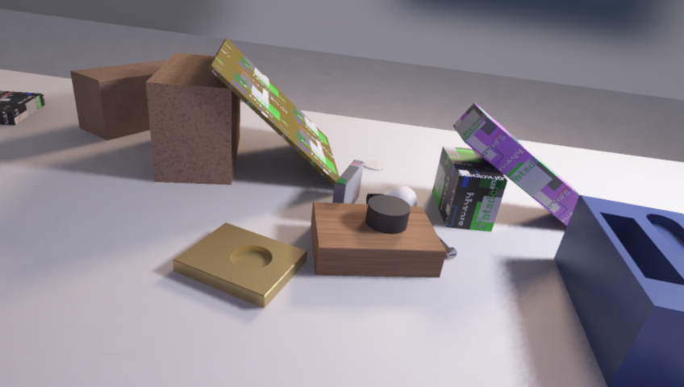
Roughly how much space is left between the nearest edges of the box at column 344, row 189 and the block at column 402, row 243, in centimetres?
0.5 cm
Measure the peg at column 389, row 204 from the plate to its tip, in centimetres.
1.6 cm
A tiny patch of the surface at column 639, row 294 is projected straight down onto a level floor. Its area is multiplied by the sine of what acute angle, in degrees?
0 deg
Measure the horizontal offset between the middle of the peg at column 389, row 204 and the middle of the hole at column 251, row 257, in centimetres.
10.6 cm
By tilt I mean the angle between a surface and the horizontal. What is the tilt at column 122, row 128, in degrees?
90 deg
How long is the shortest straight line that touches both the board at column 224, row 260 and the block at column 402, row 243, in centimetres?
0.6 cm
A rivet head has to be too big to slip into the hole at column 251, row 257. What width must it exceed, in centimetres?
2.9 cm
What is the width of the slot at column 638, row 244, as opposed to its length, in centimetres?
2.4 cm
